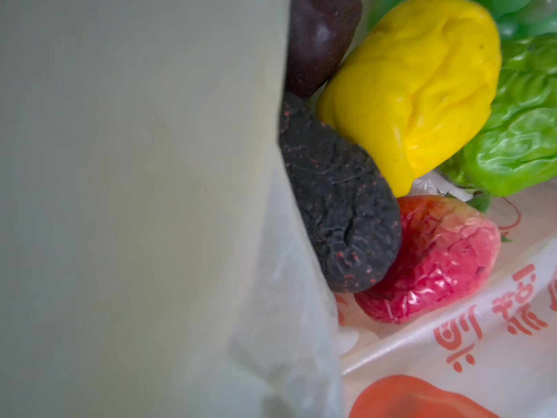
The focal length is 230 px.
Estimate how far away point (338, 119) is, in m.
0.11
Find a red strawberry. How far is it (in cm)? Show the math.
Location: (451, 241)
Edges: (406, 321), (459, 200)
Size in pixels = sqrt((459 - 406)**2 + (321 - 200)**2) = 132 px
Real size ~ 5.9 cm
Depth = focal length * real size / size in pixels = 230 * 5.9 / 132 = 10.3 cm
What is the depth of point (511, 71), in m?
0.12
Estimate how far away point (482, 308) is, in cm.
13.1
